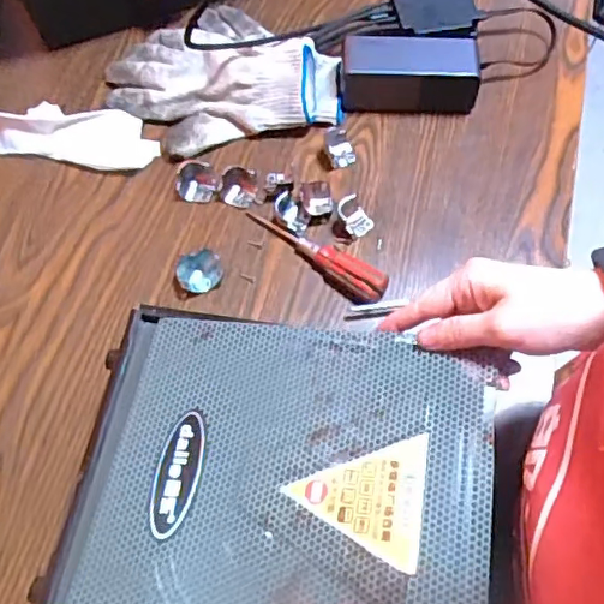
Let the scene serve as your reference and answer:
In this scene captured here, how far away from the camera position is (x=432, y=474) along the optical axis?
1.212 feet

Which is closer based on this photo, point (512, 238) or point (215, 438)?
point (215, 438)

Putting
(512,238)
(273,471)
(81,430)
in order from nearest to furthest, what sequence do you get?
(273,471)
(81,430)
(512,238)

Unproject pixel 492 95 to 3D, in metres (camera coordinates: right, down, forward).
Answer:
(0.186, -0.201, 0.634)

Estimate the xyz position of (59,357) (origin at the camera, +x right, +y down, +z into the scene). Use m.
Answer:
(-0.184, 0.040, 0.547)

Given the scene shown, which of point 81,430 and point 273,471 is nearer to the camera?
point 273,471

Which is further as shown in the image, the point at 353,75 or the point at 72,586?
the point at 353,75

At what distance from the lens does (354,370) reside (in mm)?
410

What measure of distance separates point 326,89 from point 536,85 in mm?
211

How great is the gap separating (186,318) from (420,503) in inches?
7.45

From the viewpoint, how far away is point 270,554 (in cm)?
37.4

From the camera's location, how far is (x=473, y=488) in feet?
1.188

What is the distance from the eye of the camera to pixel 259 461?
1.308 ft

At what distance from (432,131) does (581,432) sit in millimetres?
384

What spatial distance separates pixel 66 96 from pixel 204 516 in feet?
1.458

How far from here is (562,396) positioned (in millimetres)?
344

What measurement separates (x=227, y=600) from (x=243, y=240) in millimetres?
301

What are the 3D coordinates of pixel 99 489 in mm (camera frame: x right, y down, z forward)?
(-117, 108, 422)

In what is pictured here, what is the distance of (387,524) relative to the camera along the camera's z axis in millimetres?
362

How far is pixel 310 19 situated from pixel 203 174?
0.226 metres

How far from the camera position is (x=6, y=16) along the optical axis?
70.2 centimetres

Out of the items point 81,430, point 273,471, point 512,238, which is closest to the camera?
point 273,471

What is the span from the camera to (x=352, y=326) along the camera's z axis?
1.827 feet
